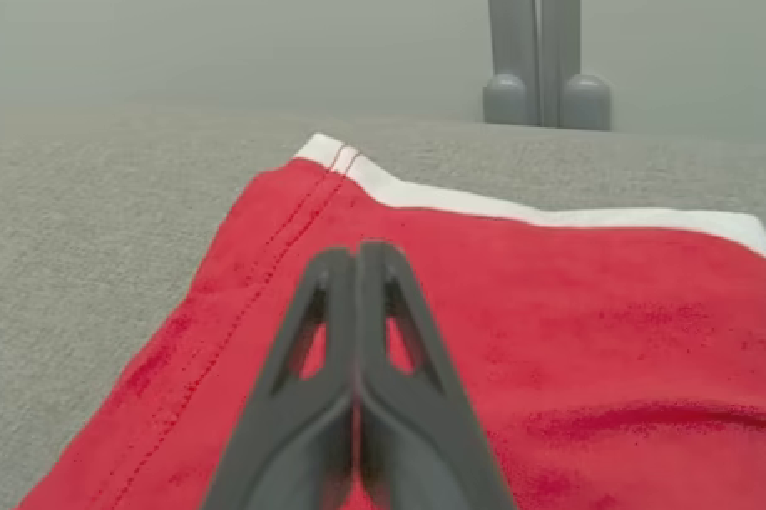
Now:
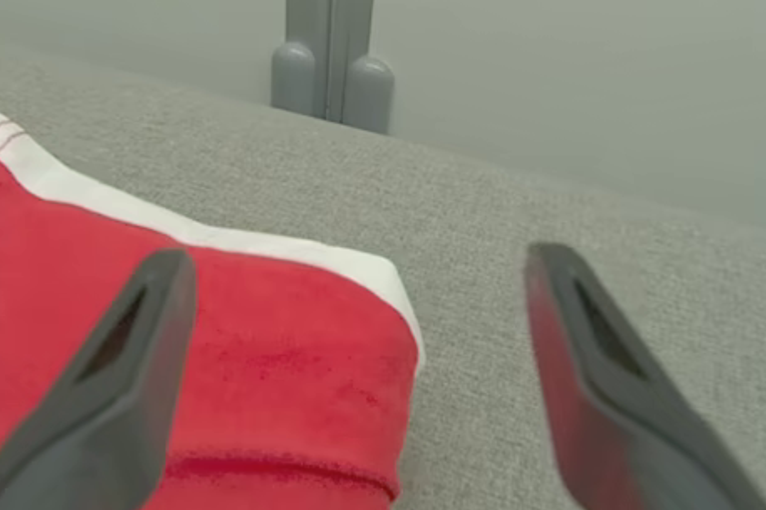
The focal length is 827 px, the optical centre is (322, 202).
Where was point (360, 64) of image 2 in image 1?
[574, 83]
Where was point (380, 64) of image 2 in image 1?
[594, 80]
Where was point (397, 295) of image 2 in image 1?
out of view
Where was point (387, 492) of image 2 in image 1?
out of view
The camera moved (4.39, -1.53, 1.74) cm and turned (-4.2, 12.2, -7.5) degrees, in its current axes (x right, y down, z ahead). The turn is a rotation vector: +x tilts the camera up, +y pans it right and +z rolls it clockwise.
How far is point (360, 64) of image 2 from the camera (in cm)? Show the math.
In image 1: (574, 83)
Lens distortion: small
With the camera's turn undone = (574, 83) rotated by (4.2, -12.2, 7.5) degrees = (410, 48)
Shift in x = 410 − 360 = 50 px
Pixels from centre = 410 − 322 = 88 px
Depth = (focal length × move right − pixels from centre × move ahead) / shift = (827 × 4.39 − 88 × 1.74) / 50 = (3630.53 − 153.12) / 50 = 3477.41 / 50 = 69.5 cm
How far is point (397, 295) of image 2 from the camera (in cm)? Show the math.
In image 1: out of view, so can't triangulate
Depth ≈ 20.1 cm
